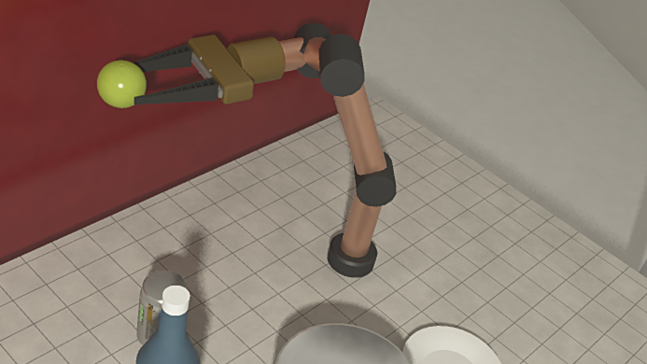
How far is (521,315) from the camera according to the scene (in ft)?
4.863

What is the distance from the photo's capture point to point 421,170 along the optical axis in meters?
1.746

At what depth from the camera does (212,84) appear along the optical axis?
1.281 meters

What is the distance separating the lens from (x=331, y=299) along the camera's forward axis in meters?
1.426

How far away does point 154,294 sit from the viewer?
1215mm

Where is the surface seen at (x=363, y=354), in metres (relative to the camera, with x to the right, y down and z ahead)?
(0.058, 0.249, 1.260)

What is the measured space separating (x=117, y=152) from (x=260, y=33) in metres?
0.355

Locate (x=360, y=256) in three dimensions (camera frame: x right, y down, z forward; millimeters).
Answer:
(63, 125, 1464)

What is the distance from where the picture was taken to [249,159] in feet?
5.475

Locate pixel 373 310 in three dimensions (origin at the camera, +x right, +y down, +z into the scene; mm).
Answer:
(82, 210, 1425)

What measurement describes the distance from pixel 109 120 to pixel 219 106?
10.45 inches

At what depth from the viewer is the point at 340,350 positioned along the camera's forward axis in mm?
1264

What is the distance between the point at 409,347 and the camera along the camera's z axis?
1.354m

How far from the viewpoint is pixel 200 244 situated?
146.6 centimetres

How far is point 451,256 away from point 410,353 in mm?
270

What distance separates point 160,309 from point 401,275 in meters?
0.461
